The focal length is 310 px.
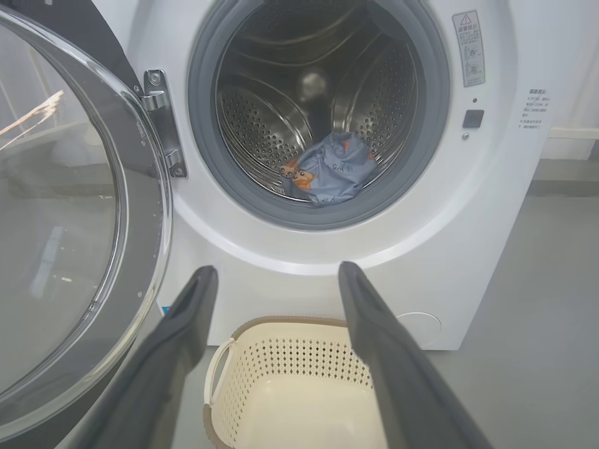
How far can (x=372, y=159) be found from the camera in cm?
50.9

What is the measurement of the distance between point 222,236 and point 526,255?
2.835ft

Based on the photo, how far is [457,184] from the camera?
0.424 meters

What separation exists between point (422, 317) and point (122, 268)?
47.4 cm

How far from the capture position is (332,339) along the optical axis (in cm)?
52.8

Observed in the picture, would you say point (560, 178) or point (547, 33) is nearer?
point (547, 33)

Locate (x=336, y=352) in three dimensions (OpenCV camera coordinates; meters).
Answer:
(0.065, 0.225, 0.539)

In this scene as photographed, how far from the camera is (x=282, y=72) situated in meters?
0.640

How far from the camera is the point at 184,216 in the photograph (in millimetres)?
454

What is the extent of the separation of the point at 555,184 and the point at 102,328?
4.998 ft

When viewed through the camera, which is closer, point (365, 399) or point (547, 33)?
point (547, 33)

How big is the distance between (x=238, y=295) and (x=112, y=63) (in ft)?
1.271

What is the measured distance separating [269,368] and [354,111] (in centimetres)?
53.7

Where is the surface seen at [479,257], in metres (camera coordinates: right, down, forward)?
(0.272, 0.051, 0.469)

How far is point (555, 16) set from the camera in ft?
0.994

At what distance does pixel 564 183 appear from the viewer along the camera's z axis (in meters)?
1.183

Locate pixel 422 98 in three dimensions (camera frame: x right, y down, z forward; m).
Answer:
(0.152, -0.156, 0.379)

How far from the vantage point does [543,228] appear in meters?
0.998

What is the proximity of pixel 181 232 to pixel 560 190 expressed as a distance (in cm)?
142.6

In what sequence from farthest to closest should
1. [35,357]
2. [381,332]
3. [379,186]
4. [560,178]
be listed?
[560,178] → [379,186] → [35,357] → [381,332]

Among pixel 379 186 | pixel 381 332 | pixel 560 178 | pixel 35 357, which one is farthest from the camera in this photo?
pixel 560 178

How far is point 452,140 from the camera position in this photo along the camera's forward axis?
393 millimetres

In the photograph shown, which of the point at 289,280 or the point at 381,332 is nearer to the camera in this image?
the point at 381,332
